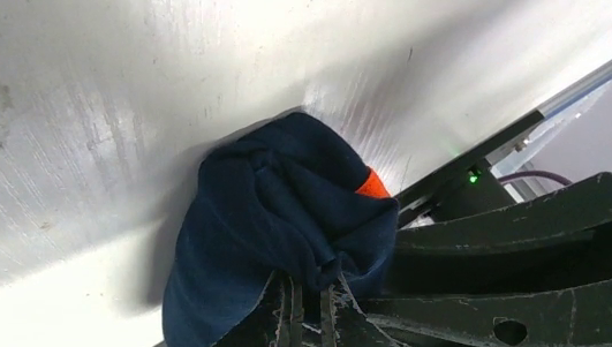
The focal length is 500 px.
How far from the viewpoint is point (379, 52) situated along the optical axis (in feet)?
0.497

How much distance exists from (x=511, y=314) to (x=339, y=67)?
9.1 centimetres

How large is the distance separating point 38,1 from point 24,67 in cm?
1.2

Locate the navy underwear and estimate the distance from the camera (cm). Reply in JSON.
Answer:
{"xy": [273, 213], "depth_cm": 13.6}

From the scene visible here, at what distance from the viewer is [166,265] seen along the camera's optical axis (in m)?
0.187

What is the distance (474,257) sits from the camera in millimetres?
174

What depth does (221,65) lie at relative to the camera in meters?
0.110

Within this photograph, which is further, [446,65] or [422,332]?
[446,65]

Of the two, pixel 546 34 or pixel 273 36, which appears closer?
pixel 273 36

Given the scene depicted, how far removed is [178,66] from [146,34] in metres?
0.012

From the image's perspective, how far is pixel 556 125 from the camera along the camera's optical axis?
1.755 feet

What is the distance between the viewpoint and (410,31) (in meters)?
0.154

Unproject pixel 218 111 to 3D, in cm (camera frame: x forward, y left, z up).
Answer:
(12.3, 2.1, 1.5)

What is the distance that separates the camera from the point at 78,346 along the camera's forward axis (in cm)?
19.9

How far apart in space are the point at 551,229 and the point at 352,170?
0.079m

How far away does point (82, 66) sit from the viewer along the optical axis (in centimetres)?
8.6

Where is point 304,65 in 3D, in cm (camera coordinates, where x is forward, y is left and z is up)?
(13.2, 0.0, 2.8)

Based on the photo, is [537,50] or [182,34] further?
[537,50]
